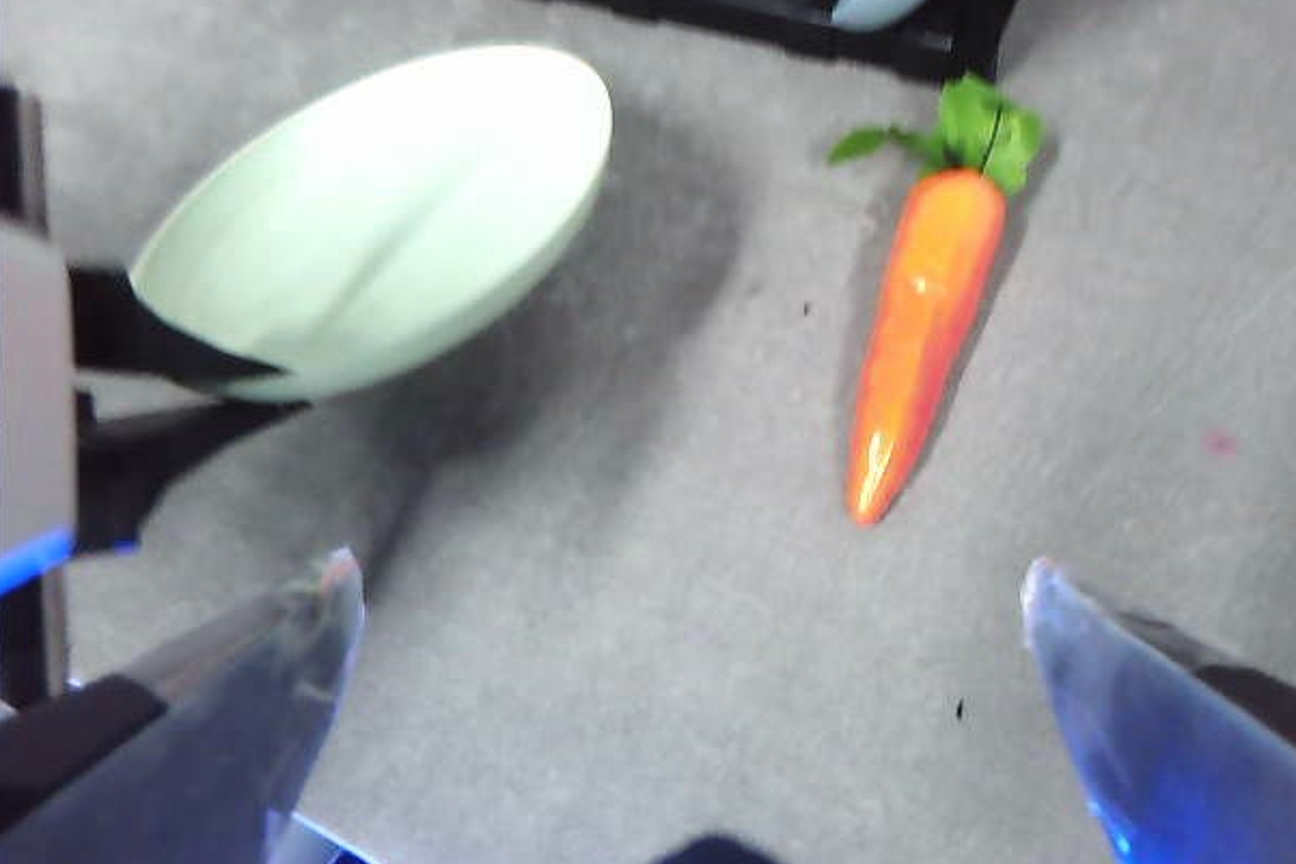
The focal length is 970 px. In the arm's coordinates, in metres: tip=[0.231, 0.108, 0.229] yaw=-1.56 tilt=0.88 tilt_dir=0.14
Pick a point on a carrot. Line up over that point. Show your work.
Carrot: at (921, 328)
Where the gripper would land: (786, 790)
Offset right in the picture ~ 0.057 m
Offset up in the picture ~ 0.153 m
Picture right, in the arm's axes = (cos(yaw), sin(yaw)) = (cos(-1.56), sin(-1.56)) = (0.011, -1.000)
Picture up, in the arm's axes = (-sin(yaw), cos(yaw)) = (1.000, 0.011)
Move = offset right * picture right + offset up * picture up = 0.057 * (0.011, -1.000) + 0.153 * (1.000, 0.011) = (0.154, -0.055) m
Target = tip + move = (0.231, 0.108) + (0.154, -0.055) = (0.385, 0.053) m
Distance to move = sqrt(0.154**2 + (-0.055)**2) = 0.164 m
Already lined up (within 0.02 m)? 0.164 >= 0.02, so no
